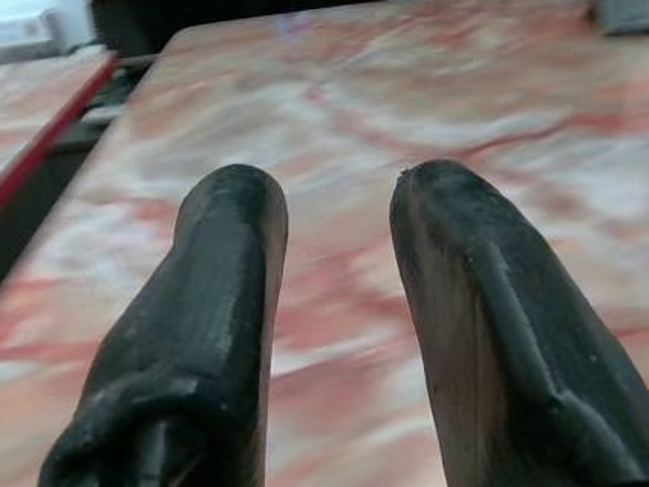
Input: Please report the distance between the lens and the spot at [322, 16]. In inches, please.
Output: 33.5 inches
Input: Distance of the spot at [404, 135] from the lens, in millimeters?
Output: 450 millimeters
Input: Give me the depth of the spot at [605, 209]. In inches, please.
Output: 13.1 inches
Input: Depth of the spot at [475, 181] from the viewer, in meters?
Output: 0.087 meters
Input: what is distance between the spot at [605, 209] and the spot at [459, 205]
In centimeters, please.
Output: 28.8 centimeters
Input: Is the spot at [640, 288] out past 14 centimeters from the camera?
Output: yep
